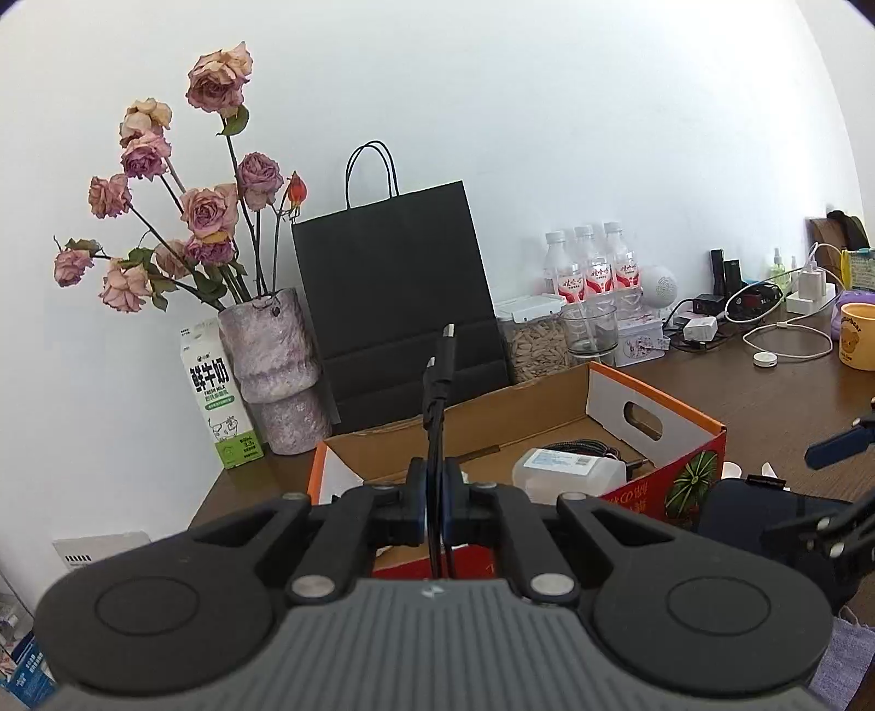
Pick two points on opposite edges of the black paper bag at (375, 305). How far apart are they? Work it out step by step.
True span ≈ 25.3 cm
Edges: (312, 322), (485, 278)
Span in the image = √((485 − 312)² + (322 − 278)²) = 179 px
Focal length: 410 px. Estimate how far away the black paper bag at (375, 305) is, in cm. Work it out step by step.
Depth = focal length × true span / span in the image = 410 × 25.3 / 179 = 57.9 cm
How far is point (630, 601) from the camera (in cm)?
5.1
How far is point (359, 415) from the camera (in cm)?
59.5
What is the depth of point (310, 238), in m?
0.54
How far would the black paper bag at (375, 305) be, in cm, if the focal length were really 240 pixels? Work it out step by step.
Depth = focal length × true span / span in the image = 240 × 25.3 / 179 = 33.9 cm
